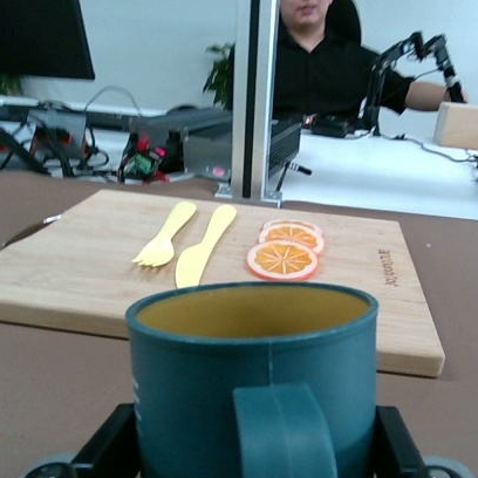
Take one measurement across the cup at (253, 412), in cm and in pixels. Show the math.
True size ~ 6.7 cm
Opposite edges: (135, 412), (374, 412)
Apparent size = 374 - 135 = 239 px
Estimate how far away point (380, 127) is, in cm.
127.3
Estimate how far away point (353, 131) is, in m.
1.141
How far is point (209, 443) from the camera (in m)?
0.109
